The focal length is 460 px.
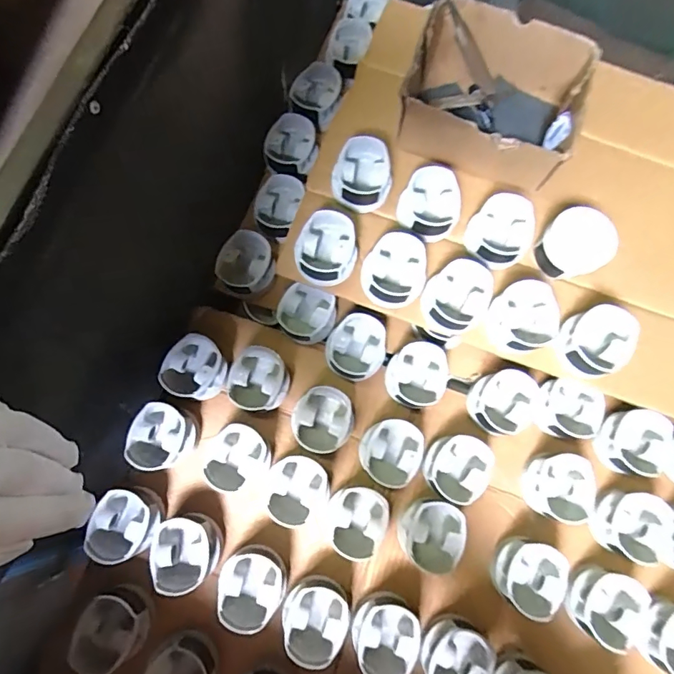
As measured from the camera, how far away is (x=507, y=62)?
1.967ft

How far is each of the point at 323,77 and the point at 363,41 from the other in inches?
3.86

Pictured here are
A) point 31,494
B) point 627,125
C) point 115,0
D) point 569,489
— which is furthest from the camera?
point 627,125

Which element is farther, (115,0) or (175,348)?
(175,348)

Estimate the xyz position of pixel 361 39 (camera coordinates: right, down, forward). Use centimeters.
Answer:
(3.7, -44.1, 68.1)

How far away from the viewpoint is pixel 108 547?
518 millimetres

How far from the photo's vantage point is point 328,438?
0.559 meters

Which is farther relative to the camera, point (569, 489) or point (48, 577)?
point (569, 489)

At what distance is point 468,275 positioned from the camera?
0.540 meters

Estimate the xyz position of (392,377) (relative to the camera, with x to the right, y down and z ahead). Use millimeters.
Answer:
(69, 50, 571)

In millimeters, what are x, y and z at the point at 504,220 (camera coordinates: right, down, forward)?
(204, -142, 559)

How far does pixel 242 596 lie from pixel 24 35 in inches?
45.45

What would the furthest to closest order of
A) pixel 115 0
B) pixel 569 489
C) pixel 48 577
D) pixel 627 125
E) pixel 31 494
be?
pixel 627 125
pixel 569 489
pixel 48 577
pixel 115 0
pixel 31 494

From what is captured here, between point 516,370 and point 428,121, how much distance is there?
0.325 metres

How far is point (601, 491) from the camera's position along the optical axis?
57.0 centimetres

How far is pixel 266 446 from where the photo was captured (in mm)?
556

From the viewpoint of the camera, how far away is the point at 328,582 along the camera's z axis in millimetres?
519

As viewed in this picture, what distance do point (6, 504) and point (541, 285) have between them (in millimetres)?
517

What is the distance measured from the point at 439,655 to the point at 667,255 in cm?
57.0

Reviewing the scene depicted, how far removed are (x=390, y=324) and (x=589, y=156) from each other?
33.6 centimetres

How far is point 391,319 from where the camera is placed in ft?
1.989

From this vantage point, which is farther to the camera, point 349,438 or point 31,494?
point 349,438

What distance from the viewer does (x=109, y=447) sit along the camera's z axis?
543 mm
